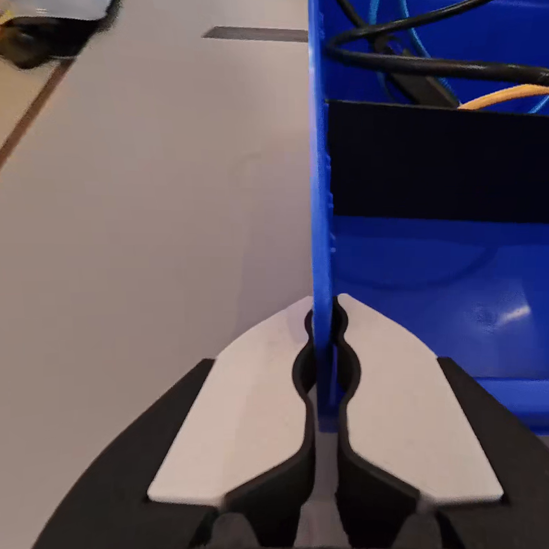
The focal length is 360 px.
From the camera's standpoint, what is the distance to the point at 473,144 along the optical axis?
0.195 metres

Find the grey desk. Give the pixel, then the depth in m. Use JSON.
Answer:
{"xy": [133, 221], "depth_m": 0.304}

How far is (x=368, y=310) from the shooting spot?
11.1 cm

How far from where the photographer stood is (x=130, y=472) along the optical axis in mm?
67

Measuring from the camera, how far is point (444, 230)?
0.774 ft

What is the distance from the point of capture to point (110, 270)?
11.00 inches

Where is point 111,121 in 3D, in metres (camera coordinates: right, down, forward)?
(-0.140, -0.131, 0.381)

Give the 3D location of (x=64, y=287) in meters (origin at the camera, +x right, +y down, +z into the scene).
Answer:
(-0.139, 0.014, 0.276)

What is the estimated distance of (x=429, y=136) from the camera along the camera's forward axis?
19.5 centimetres

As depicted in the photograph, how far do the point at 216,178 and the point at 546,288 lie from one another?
257 millimetres

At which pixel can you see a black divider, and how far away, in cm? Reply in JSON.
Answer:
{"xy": [484, 166], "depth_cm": 20.5}

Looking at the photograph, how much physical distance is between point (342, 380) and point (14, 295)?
261 millimetres

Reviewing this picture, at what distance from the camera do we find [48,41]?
0.474 m

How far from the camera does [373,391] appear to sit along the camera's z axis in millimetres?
79

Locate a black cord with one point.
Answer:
[460, 67]
